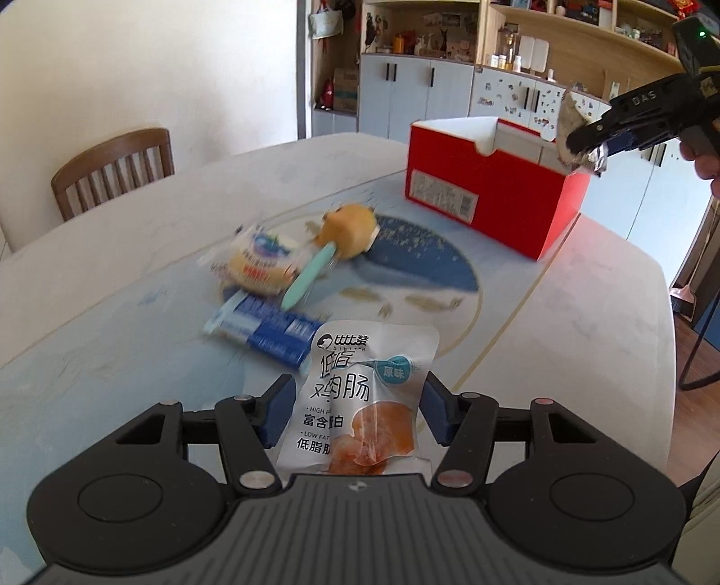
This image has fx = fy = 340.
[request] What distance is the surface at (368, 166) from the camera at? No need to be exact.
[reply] It's 0.55 metres away.
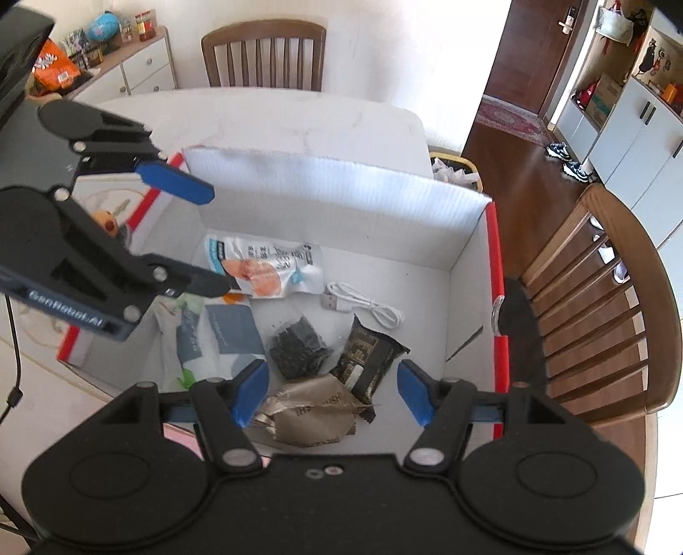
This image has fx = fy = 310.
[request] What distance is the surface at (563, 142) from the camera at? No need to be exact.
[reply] It's 1.81 metres away.
